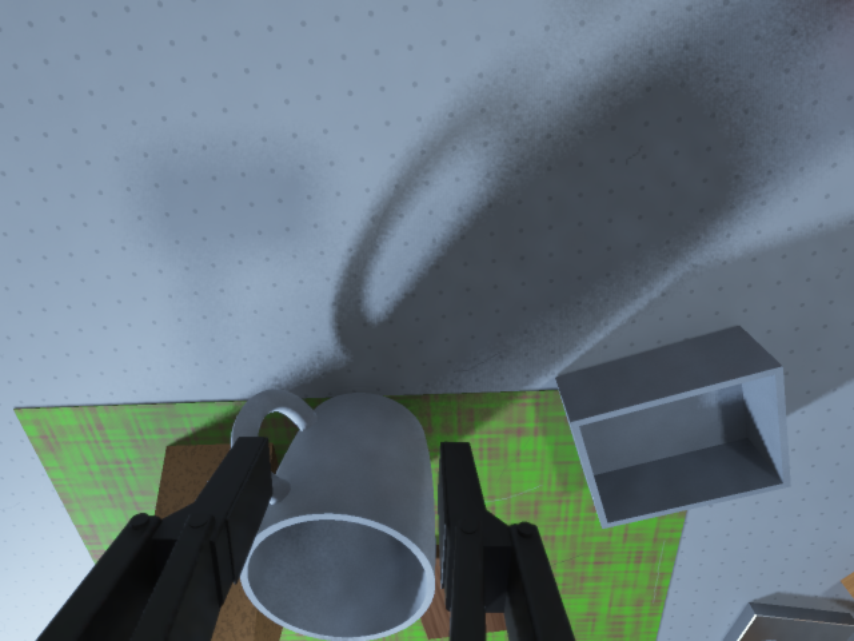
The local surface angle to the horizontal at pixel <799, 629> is 0°.
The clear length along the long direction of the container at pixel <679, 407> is 80 mm.
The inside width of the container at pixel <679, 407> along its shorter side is 63 mm.
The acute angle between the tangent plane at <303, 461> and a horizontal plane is 88°.
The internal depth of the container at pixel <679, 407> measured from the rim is 31 mm.
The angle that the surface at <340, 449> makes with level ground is 88°.
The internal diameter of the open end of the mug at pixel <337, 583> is 71 mm.
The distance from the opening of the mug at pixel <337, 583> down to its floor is 74 mm.
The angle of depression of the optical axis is 62°.
